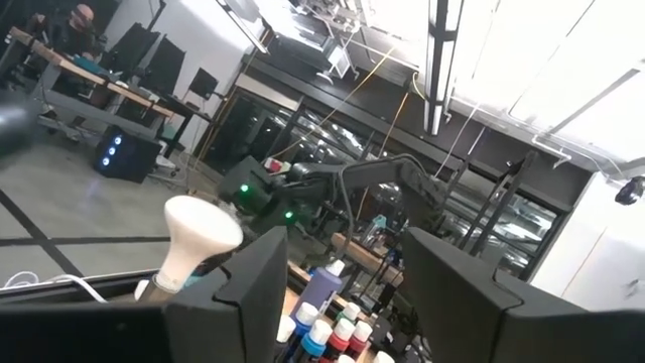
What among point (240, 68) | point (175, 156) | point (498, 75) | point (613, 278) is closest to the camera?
point (498, 75)

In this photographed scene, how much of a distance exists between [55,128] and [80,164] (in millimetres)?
405

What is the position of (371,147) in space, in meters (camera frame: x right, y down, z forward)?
(0.732, -0.578, 5.119)

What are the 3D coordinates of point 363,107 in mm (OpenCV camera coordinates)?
(625, -1245, 5266)

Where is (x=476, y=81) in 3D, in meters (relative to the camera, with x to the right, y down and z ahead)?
(1.813, -1.237, 3.881)

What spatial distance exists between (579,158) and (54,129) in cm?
616.5

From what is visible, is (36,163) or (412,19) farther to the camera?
(412,19)

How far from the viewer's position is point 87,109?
3054 millimetres

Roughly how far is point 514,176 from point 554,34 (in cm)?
144.2

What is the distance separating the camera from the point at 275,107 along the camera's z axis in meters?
5.42

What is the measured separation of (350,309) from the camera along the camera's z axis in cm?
59.5

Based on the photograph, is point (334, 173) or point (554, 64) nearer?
point (334, 173)

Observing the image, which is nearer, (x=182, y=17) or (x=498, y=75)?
(x=498, y=75)

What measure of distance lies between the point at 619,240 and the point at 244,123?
545.7 cm

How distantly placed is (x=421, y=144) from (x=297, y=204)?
473.3 centimetres

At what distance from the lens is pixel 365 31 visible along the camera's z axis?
4472 mm

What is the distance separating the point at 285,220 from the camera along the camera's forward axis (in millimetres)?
514

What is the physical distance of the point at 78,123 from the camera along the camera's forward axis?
3254mm

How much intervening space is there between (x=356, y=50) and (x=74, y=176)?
13.217 ft

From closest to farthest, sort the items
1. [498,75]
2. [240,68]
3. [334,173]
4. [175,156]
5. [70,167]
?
[334,173], [70,167], [498,75], [175,156], [240,68]

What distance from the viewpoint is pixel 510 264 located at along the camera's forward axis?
4386mm

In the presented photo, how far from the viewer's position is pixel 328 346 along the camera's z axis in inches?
19.59

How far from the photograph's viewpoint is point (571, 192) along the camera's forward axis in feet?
14.36
